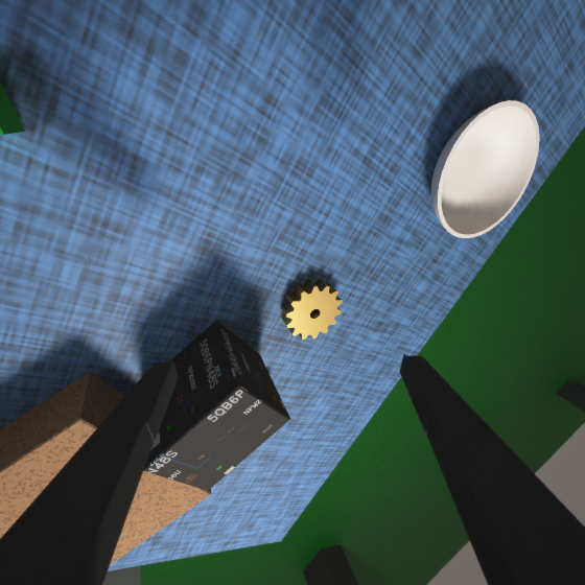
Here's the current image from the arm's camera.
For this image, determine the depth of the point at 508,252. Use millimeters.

1432 millimeters from the camera.

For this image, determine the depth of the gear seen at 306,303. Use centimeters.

Roughly 22.5 centimeters from the viewpoint.

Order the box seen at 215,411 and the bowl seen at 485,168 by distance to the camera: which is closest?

The box is closer.

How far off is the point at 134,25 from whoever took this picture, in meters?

I'd say 0.134 meters.

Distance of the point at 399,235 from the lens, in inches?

Depth: 9.7 inches.

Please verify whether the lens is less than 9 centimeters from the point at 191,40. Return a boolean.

false

